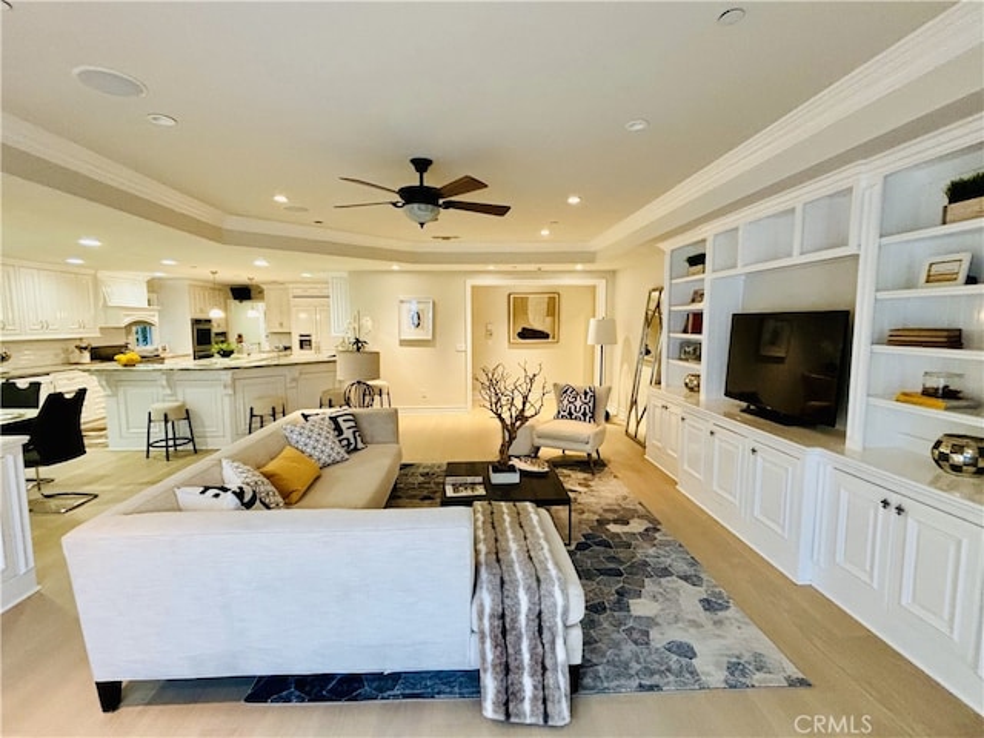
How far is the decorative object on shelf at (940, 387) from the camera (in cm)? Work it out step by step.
Endpoints: (921, 386), (964, 390)
Actual span ≈ 22.1 cm
Span in pixels = sqrt((964 - 921)^2 + (390 - 386)^2) = 43 px
Focal length ≈ 460 px
Distance = focal length * actual span / span in pixels = 460 * 22.1 / 43 = 236.4 cm
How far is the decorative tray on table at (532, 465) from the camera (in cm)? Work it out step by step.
Endpoints: (511, 462), (549, 467)
Actual span ≈ 30.9 cm
Span in pixels = sqrt((549 - 511)^2 + (467 - 462)^2) = 38 px
Distance = focal length * actual span / span in pixels = 460 * 30.9 / 38 = 374.1 cm
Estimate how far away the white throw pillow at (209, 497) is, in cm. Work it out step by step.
Endpoints: (175, 498), (240, 498)
Actual span ≈ 30.1 cm
Span in pixels = 240 - 175 = 65 px
Distance = focal length * actual span / span in pixels = 460 * 30.1 / 65 = 213.0 cm
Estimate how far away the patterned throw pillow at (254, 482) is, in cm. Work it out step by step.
Endpoints: (220, 467), (284, 501)
Actual span ≈ 39.8 cm
Span in pixels = sqrt((284 - 220)^2 + (501 - 467)^2) = 72 px
Distance = focal length * actual span / span in pixels = 460 * 39.8 / 72 = 254.3 cm
